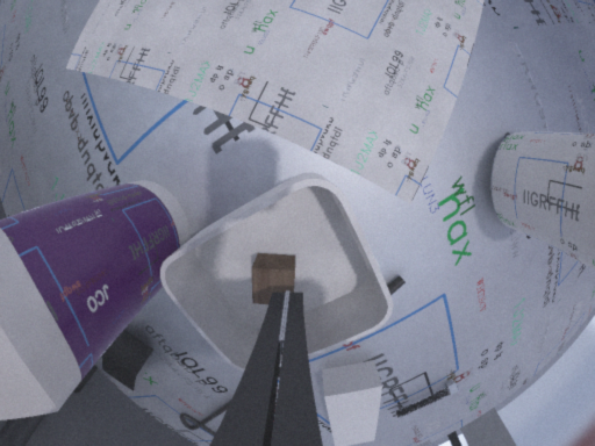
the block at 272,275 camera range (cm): 11.7
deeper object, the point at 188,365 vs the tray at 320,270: point at 188,365
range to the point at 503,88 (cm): 10.6
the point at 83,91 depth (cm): 10.8
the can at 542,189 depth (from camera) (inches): 3.0
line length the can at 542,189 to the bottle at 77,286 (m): 0.207
